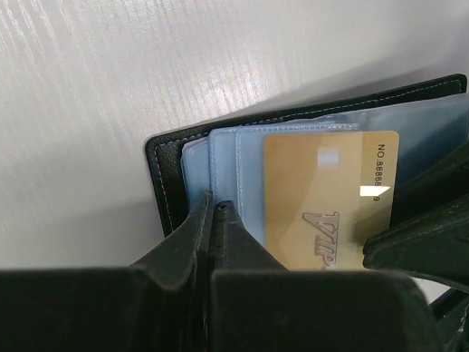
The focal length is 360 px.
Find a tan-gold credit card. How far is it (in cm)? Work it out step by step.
Location: (329, 199)
Opposite edges: (265, 202), (391, 199)
Apparent span = √((391 - 265)² + (202 - 199)²) = 126 px
True span ≈ 5.1 cm
Distance from the camera = focal length · true span / apparent span = 360 · 5.1 / 126 = 14.6 cm
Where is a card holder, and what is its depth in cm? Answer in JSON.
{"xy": [164, 147], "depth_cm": 13.7}
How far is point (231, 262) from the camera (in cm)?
8.1
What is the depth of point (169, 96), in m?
0.134
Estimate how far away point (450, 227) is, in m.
0.128
